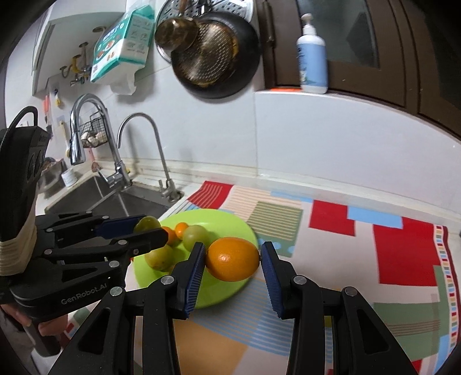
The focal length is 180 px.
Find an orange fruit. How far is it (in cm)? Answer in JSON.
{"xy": [232, 258], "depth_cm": 10.3}
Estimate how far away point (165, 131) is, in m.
0.493
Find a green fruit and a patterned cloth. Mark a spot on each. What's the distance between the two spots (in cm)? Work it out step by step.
Green fruit: at (196, 233), depth: about 28.3 cm
Patterned cloth: at (219, 340), depth: about 17.2 cm
Gap across the image: about 13.0 cm
Depth gap = 28.3 - 17.2 = 11.1 cm
Straight-line distance = sqrt(gap across the image^2 + depth gap^2) = sqrt(13.0^2 + 11.1^2) = 17.1 cm
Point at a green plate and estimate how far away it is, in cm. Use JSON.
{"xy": [219, 223], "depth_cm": 34.7}
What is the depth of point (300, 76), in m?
0.287
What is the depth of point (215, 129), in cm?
42.2
